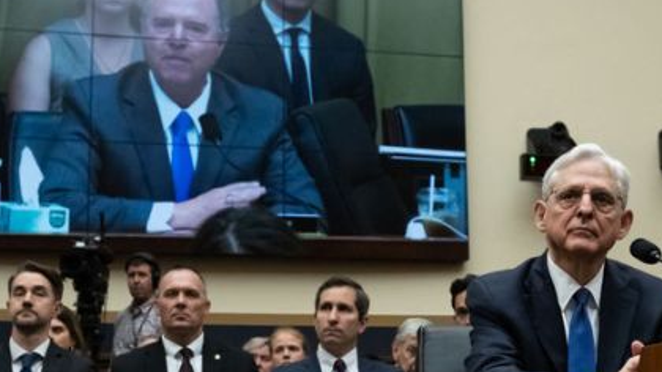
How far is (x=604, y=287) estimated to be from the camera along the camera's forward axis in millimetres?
2670

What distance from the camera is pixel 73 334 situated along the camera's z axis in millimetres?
5109

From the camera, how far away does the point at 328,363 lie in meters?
4.51

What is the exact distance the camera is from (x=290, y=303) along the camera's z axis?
7.06 m

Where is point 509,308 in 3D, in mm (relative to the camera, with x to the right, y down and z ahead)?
(343, 234, 2587)

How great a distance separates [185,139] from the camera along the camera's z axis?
7004 mm

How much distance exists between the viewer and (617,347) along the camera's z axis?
258 cm

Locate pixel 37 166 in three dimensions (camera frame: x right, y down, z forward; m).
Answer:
(-1.46, -0.10, 6.76)

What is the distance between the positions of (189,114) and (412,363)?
2.46 metres

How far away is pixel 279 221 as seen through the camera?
7020 mm

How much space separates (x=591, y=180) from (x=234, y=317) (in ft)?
14.6

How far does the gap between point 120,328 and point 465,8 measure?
10.2ft

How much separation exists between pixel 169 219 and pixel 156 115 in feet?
1.81

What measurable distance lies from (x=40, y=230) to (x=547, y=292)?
450 centimetres

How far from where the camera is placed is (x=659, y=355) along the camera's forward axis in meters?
2.02

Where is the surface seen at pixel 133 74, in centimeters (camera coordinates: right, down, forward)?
(-102, -57, 700)

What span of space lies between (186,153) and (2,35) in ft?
3.59

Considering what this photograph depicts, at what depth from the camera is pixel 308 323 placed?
7.02m
